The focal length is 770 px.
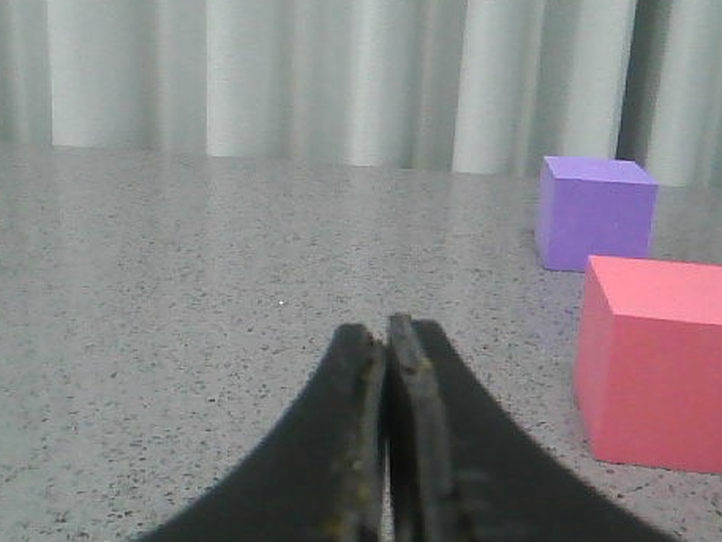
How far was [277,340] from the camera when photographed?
0.381m

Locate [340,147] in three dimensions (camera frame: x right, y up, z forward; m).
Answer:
(-0.020, 0.117, 0.732)

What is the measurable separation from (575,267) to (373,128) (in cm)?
28.7

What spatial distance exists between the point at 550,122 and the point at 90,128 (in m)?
0.431

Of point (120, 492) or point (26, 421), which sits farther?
point (26, 421)

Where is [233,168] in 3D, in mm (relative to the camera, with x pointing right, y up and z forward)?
(-114, 91, 686)

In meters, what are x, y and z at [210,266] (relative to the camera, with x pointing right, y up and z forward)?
(-0.089, 0.003, 0.466)

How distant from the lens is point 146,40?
2.369 ft

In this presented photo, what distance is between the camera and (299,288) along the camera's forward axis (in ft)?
1.448

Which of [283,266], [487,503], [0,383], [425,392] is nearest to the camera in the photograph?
[487,503]

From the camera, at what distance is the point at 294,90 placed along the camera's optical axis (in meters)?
0.727

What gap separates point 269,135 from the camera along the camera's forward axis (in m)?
0.735

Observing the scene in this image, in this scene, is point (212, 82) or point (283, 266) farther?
point (212, 82)

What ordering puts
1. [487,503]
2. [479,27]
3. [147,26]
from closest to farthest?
[487,503], [479,27], [147,26]

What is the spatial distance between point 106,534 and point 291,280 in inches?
8.40

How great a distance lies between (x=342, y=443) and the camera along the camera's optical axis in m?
0.084

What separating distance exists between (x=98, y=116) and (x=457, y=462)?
716 millimetres

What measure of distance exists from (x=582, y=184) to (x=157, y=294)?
0.831ft

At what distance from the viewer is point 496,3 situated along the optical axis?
65.3 cm

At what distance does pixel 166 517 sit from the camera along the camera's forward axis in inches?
10.31

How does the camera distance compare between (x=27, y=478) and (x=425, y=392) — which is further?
(x=27, y=478)

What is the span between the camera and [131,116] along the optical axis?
0.741m

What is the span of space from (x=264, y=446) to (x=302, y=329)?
308mm
